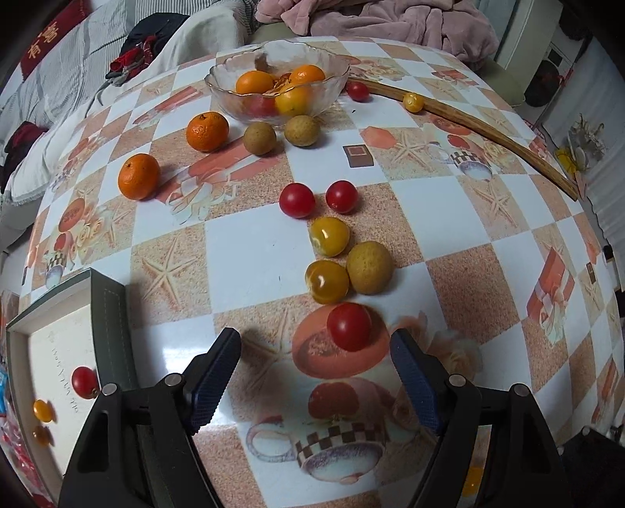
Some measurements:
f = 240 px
The red cherry tomato at pixel (349,326) and the yellow tomato at pixel (413,102) differ in depth, and the closer of them is the red cherry tomato.
Comparing how far the spot at (339,229) and the wooden stick at pixel (488,129) are from the camera, the farther is the wooden stick at pixel (488,129).
The spot at (384,410) appears at a camera distance of 111 mm.
Weighing the tan longan at pixel (369,267) against the spot at (195,209) for camera distance, the nearer is the tan longan at pixel (369,267).
The estimated depth of the spot at (240,386) from the camera is 115 mm.
Between the spot at (204,384) and the spot at (276,104), the greater distance from the camera belongs to the spot at (276,104).
